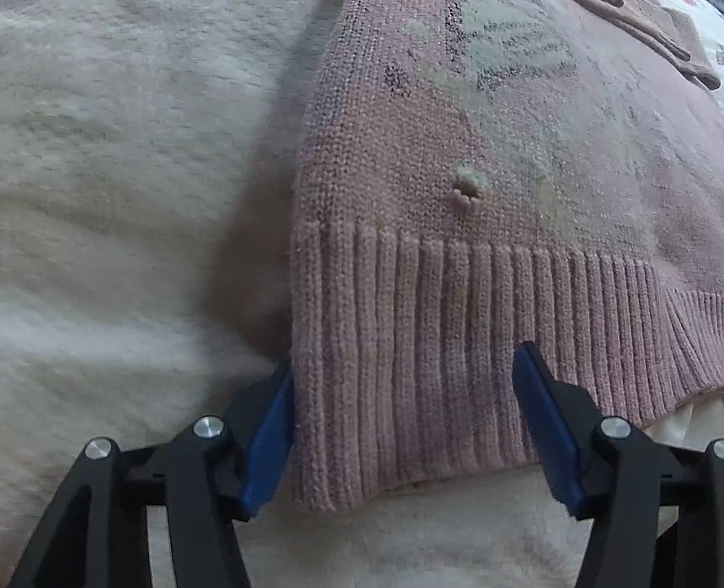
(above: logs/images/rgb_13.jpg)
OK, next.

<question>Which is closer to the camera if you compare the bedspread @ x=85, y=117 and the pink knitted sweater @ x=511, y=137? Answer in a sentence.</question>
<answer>The closer one is the bedspread.</answer>
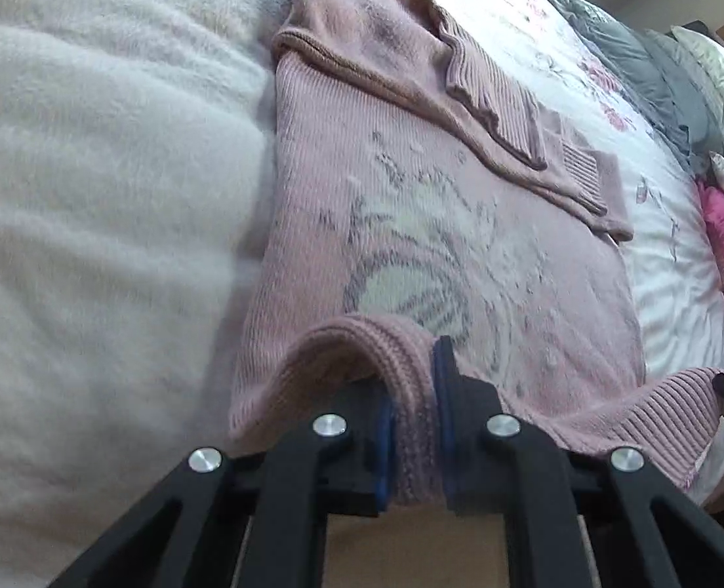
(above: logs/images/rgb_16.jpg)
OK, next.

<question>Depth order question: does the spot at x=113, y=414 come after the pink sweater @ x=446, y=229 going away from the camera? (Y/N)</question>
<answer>N</answer>
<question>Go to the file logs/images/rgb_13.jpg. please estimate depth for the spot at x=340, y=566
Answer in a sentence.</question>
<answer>It's roughly 109 mm from the lens.</answer>
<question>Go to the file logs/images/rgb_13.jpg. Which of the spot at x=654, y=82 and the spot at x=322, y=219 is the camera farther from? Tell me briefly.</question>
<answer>Probably the spot at x=654, y=82.</answer>
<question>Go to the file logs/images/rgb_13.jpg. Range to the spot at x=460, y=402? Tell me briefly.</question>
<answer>Roughly 116 mm.</answer>
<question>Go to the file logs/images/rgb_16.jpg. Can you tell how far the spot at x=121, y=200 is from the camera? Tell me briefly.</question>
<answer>142 mm.</answer>
